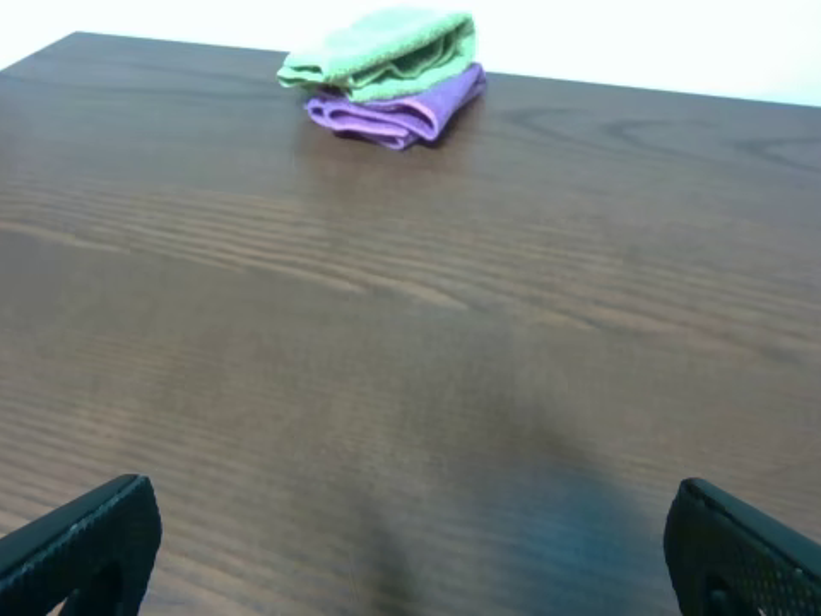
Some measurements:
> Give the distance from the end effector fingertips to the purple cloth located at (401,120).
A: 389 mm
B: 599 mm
A
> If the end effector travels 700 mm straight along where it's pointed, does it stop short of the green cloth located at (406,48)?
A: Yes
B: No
B
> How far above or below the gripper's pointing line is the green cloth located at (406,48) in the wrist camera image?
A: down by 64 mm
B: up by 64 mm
B
